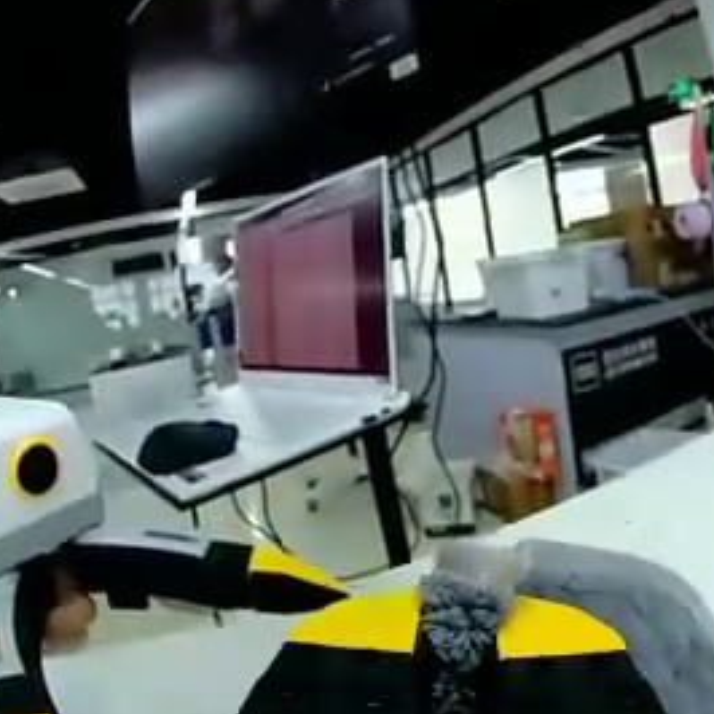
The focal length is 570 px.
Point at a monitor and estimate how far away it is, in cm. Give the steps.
Position in the image: (312, 250)
Edges: (309, 186), (318, 377)
Size in pixels = √((318 - 309)² + (377 - 186)²) = 191 px
True size ≈ 22.5 cm
Depth = focal length · true size / size in pixels = 570 · 22.5 / 191 = 67.1 cm
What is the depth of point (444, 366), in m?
2.77
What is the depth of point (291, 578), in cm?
23.3
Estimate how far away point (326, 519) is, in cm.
239.9
